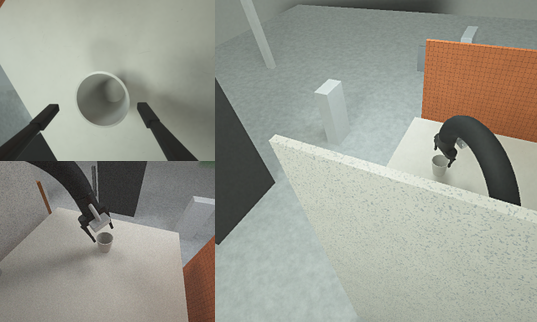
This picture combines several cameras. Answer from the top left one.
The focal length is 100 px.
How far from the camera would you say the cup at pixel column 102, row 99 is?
Approximately 19 cm.
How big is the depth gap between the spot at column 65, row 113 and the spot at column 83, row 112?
Just about 10 cm.
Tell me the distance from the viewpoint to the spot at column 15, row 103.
It's roughly 142 cm from the lens.
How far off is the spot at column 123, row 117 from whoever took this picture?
12 cm, roughly.
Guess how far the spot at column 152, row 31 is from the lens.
Maybe 17 cm.
